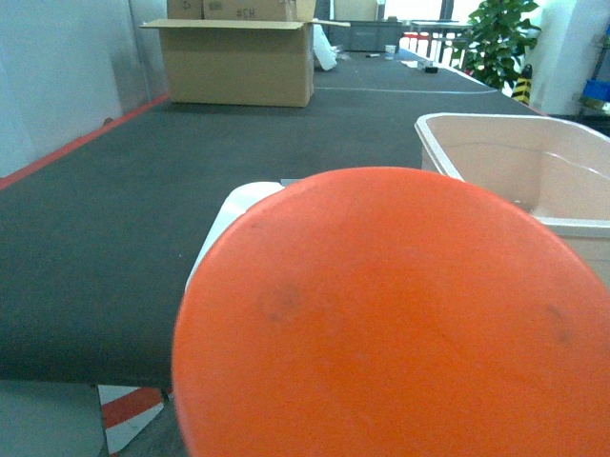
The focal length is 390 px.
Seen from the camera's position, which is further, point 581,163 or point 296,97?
point 296,97

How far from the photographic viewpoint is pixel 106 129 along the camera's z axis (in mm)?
1036

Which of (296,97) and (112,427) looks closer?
(112,427)

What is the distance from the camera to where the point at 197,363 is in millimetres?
66

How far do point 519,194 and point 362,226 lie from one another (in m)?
0.619

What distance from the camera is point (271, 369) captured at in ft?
0.210

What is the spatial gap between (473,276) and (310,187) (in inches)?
1.57

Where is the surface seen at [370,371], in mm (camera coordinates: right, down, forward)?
(10, 23, 64)

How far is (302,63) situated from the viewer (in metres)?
1.197

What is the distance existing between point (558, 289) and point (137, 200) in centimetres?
68.6

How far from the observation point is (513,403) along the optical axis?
61mm

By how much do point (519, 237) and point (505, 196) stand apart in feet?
1.941

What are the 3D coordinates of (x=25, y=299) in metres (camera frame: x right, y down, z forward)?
(-0.330, 0.072, 0.441)

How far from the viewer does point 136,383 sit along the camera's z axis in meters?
0.417

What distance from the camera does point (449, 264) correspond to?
0.075m

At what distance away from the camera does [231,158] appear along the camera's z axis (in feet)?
2.786

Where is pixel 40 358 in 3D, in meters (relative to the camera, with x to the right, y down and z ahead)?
(-0.286, 0.129, 0.404)

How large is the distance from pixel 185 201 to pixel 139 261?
0.178m

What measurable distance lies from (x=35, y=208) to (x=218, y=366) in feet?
2.375

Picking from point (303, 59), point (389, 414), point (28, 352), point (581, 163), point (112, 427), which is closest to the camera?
point (389, 414)

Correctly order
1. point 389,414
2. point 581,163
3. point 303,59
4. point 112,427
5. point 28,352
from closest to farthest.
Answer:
point 389,414
point 28,352
point 581,163
point 112,427
point 303,59

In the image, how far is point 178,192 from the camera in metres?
0.690
